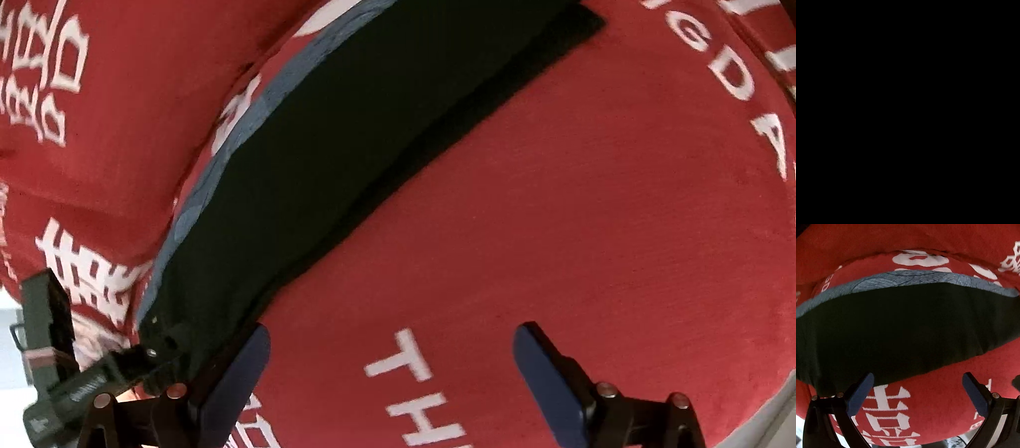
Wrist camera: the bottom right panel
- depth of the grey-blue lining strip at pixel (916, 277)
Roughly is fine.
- 175mm
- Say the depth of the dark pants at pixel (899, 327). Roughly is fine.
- 166mm
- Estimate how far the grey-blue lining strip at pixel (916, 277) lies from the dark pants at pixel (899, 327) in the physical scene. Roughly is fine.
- 99mm
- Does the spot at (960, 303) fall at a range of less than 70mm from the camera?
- no
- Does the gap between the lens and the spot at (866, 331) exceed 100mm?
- yes
